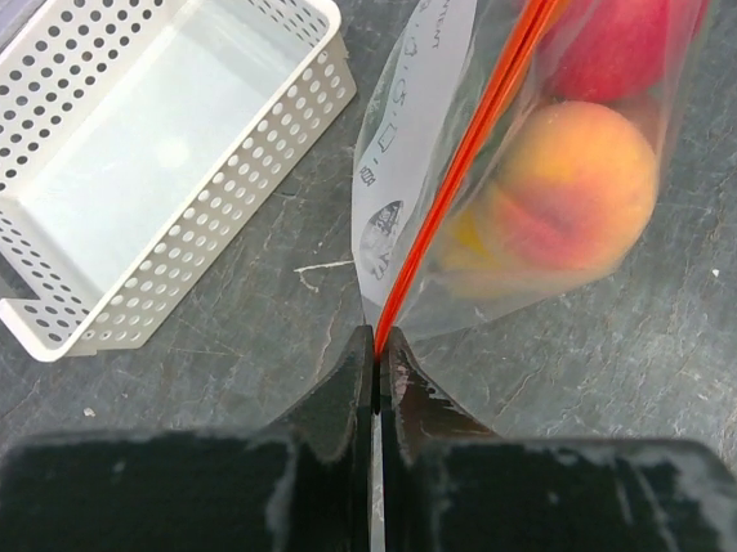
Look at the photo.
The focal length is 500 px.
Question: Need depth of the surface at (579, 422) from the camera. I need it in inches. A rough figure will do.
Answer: Approximately 12 in.

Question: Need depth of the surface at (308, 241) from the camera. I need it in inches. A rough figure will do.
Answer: Approximately 15 in.

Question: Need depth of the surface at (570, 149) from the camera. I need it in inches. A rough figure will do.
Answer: Approximately 7 in.

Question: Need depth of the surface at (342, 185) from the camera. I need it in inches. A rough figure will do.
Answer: Approximately 15 in.

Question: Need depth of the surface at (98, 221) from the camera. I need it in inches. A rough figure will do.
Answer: Approximately 17 in.

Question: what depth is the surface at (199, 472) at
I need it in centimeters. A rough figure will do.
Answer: It's 3 cm away.

